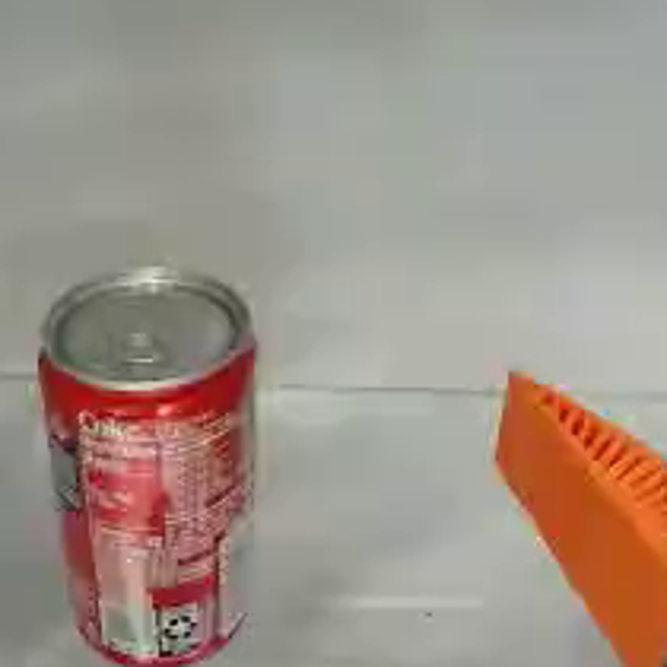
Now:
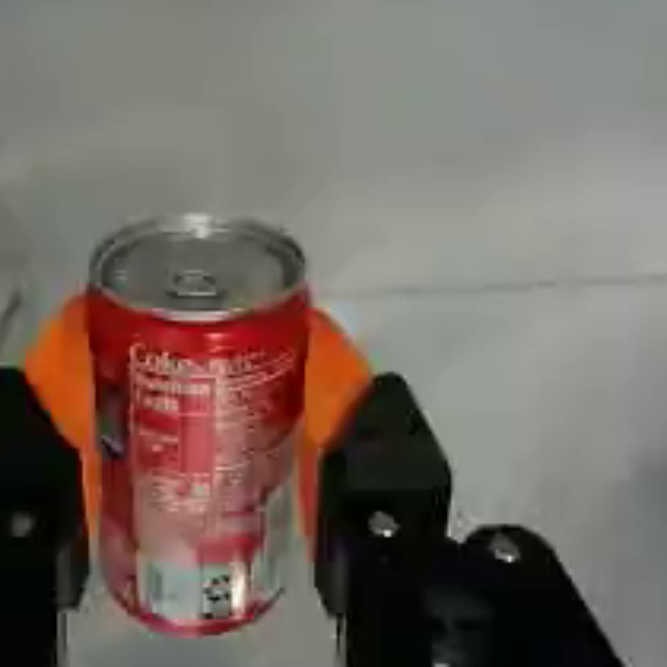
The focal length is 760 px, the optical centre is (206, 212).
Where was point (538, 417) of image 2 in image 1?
[508, 535]
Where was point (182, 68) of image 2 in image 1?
[156, 137]
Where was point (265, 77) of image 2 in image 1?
[241, 153]
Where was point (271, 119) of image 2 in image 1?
[245, 197]
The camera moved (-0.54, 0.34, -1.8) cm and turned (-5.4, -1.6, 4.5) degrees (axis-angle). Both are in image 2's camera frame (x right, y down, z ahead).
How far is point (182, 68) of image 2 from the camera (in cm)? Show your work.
In image 1: (156, 137)
Lens distortion: small
Without the rotation = (156, 137) rotated by (5.4, 1.6, -4.5) degrees = (168, 67)
Parallax in x = 168 - 182 = -14 px
Pixels from centre = 168 - 206 = -38 px
Depth = (focal length × move right - pixels from centre × move ahead) / parallax = (760 × (-0.54) - (-38) × (-1.8)) / (-14) = (-410.4 - 68.4) / (-14) = -478.8 / (-14) = 34.2 cm
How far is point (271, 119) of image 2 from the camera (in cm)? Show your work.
In image 1: (245, 197)
Lens distortion: small
Without the rotation = (245, 197) rotated by (5.4, 1.6, -4.5) degrees = (262, 121)
Parallax in x = 262 - 271 = -9 px, too small to triangulate
Depth by eye ≈ 34.1 cm
